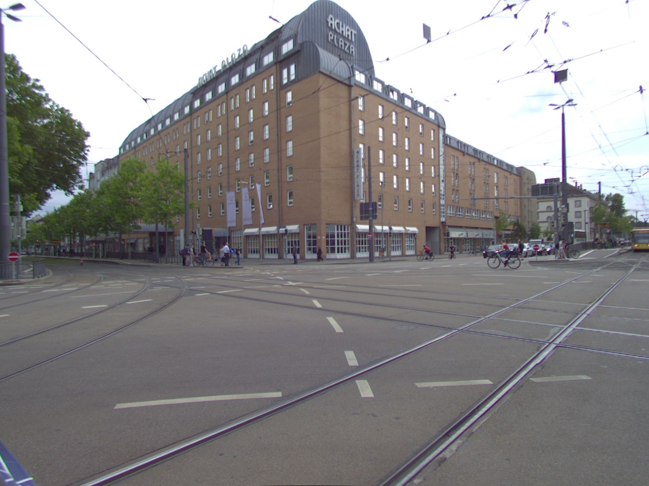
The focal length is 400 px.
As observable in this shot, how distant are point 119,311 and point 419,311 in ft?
23.4

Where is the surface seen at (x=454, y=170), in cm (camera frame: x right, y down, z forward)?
(2203, -1192, 6890)

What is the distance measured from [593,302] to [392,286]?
19.3 feet

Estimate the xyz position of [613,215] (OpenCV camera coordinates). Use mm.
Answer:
(42255, -3943, 60428)

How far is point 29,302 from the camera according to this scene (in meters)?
11.9

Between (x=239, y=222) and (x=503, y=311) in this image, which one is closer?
(x=503, y=311)

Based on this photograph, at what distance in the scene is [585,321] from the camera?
755 centimetres

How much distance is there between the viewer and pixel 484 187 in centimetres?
8079

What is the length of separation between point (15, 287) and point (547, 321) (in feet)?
63.3

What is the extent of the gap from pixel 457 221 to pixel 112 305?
6543 cm

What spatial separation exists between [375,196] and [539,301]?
40.0 meters

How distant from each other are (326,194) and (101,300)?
32.3 m

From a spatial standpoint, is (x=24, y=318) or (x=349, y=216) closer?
(x=24, y=318)

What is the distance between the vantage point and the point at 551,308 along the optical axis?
9.08 metres

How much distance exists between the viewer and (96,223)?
52983 millimetres

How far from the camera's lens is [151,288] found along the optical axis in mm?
15580

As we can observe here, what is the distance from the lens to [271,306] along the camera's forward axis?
32.7 ft

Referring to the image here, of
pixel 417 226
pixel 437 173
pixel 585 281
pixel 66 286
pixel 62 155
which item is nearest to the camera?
pixel 585 281

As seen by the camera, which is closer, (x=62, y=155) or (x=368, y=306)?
(x=368, y=306)

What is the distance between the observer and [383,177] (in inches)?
2031

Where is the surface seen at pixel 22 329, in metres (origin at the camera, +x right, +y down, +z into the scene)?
(-5.77, 1.61, 7.60)

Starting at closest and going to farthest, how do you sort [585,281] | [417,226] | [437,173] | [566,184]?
[585,281] → [566,184] → [417,226] → [437,173]

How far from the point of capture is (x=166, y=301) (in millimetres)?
11473
